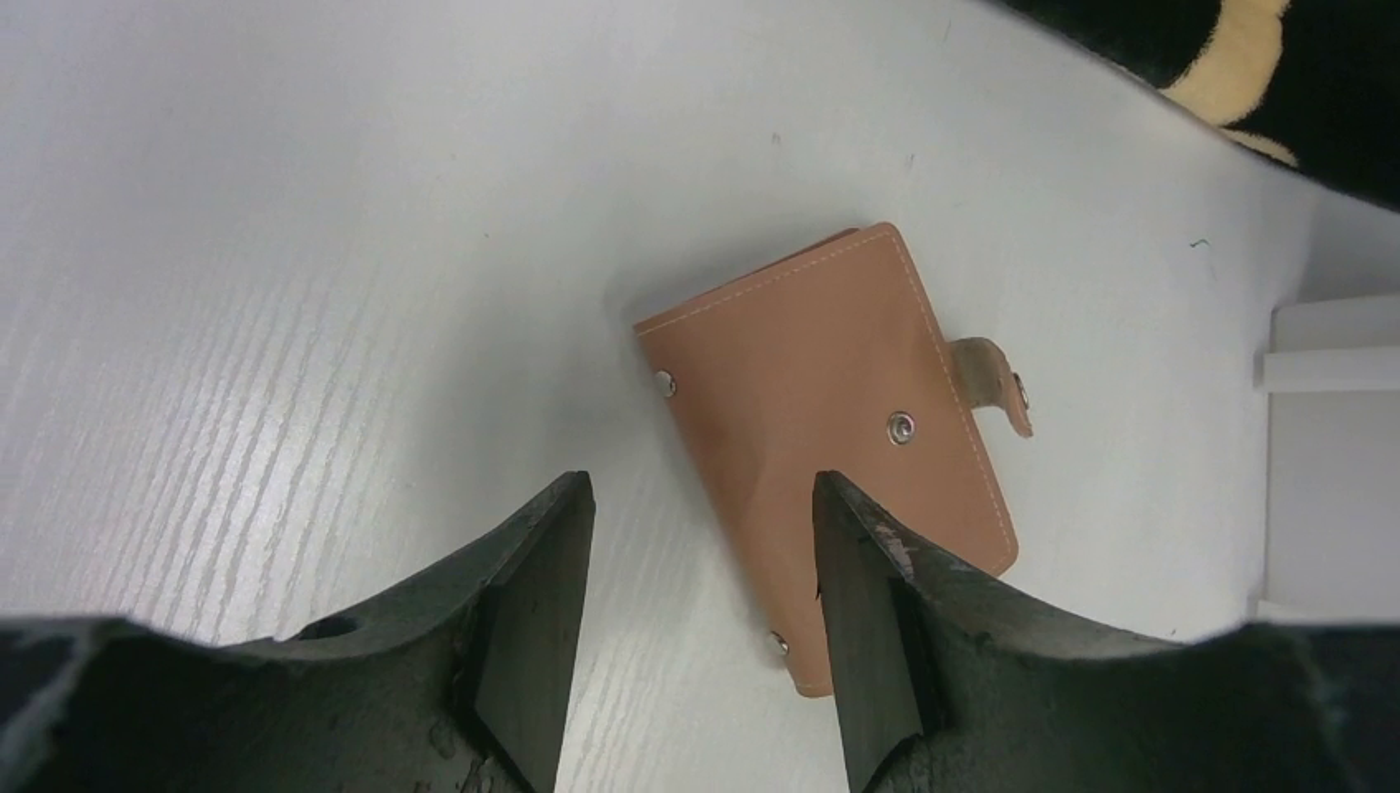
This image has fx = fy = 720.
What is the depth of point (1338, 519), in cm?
24.4
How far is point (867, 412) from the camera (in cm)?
18.4
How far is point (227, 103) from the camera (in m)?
0.15
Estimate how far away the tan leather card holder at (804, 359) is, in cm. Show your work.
True size ≈ 8.4 cm
Edges: (719, 515), (1015, 377)
Apparent size = √((1015 − 719)² + (515 − 377)²) = 327 px
Distance = focal length × true size / apparent size = 720 × 8.4 / 327 = 18.5 cm
